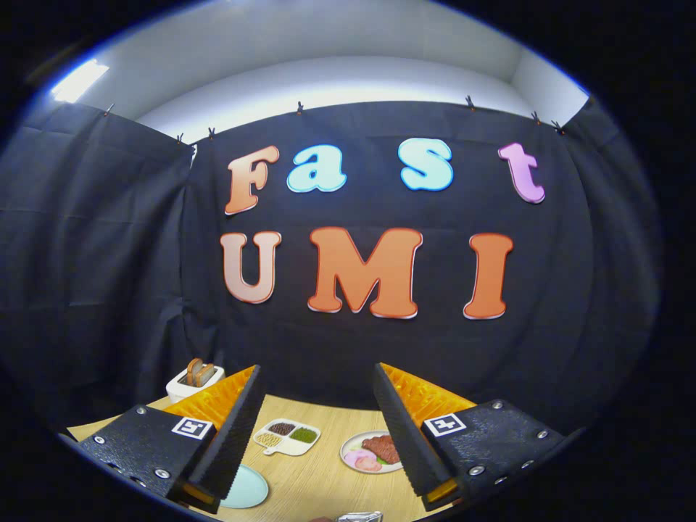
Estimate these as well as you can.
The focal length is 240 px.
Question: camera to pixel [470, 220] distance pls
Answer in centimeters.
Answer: It's about 59.5 centimeters away.

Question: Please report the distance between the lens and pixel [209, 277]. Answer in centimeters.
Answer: Maybe 85.0 centimeters.

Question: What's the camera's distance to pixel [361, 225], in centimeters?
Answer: The depth is 67.2 centimeters.

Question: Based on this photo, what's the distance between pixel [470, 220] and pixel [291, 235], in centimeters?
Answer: ~53.9 centimeters

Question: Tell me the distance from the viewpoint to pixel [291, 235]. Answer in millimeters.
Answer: 731 millimeters or so.

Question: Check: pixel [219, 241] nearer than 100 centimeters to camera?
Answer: Yep.

